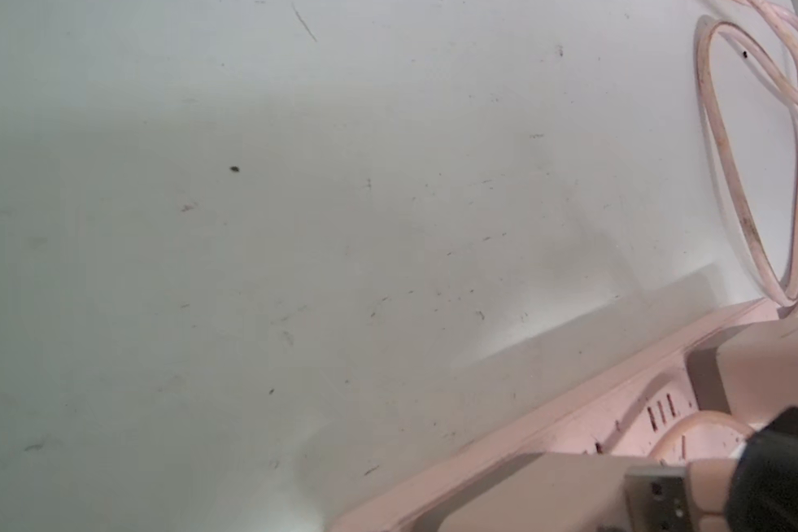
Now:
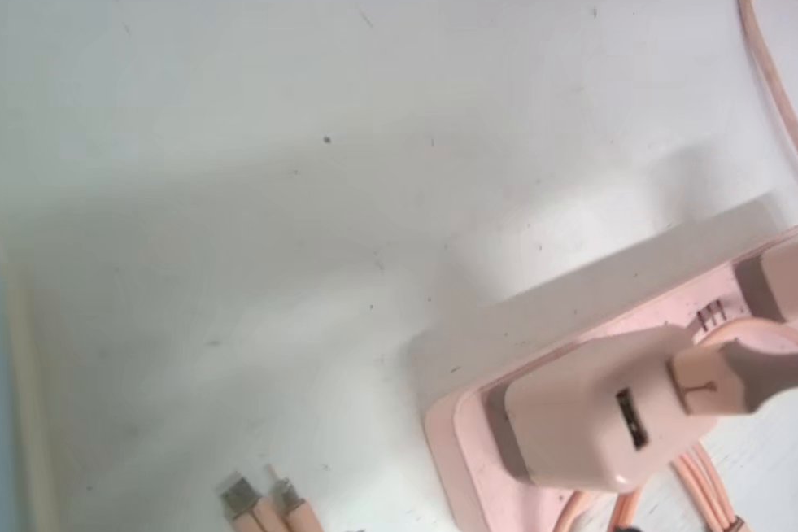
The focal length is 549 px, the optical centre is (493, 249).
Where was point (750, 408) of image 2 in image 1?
moved
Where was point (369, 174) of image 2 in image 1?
[287, 217]
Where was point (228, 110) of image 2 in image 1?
[98, 116]
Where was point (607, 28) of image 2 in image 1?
[572, 71]
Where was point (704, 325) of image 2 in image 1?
[653, 424]
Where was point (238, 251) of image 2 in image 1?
[90, 314]
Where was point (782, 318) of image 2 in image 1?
[731, 419]
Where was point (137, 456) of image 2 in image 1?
out of view
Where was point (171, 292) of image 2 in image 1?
out of view
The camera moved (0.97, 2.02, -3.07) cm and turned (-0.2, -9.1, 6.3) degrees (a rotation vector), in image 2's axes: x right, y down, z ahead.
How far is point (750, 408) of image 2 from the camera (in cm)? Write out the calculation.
In image 1: it moved, so can't triangulate
Estimated depth ≈ 11.3 cm
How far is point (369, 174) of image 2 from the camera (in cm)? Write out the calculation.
In image 1: (287, 217)
Lens distortion: small
Corrected for the turn = (287, 217) rotated by (0.2, 9.1, -6.3) degrees = (379, 234)
Parallax in y = 234 − 174 = 60 px
Pixels from centre = 234 − 249 = -15 px
Depth = (focal length × move down − pixels from centre × move ahead) ÷ parallax = (549 × 2.02 − (-15) × (-3.07)) ÷ 60 = (1108.98 − 46.05) ÷ 60 = 1062.93 ÷ 60 = 17.7 cm
